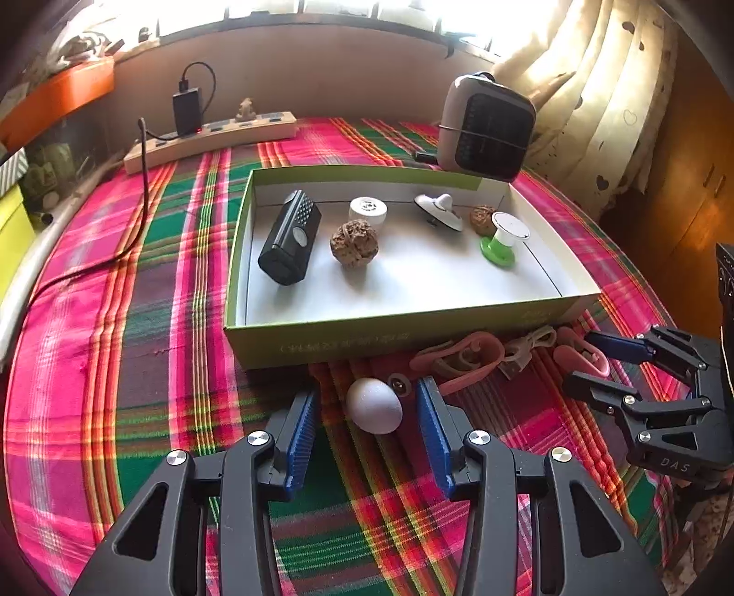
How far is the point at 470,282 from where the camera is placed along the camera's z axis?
18.7 cm

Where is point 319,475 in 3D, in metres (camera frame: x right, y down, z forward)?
(-0.020, 0.069, 0.105)

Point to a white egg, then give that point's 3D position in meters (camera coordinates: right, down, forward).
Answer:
[374, 406], at (0.003, 0.036, 0.103)

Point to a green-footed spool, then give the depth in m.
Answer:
[503,239], 0.193 m

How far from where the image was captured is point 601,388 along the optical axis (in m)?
0.120

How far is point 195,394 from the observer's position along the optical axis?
0.115 metres

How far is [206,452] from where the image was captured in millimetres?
101

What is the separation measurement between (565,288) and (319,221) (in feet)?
0.664

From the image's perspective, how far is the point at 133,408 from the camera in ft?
0.335

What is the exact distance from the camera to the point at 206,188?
0.226m

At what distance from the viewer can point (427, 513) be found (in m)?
0.098

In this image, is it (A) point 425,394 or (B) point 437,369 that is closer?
(A) point 425,394

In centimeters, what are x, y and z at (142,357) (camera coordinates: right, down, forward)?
(-12.5, 2.6, 11.9)

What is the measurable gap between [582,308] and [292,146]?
0.353m

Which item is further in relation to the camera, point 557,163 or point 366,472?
point 557,163

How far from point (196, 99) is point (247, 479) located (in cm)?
41.6

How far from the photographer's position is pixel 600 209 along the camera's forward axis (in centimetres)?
64.9

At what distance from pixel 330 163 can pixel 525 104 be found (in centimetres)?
24.3

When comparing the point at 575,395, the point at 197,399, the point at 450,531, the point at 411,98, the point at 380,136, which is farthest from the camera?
the point at 411,98
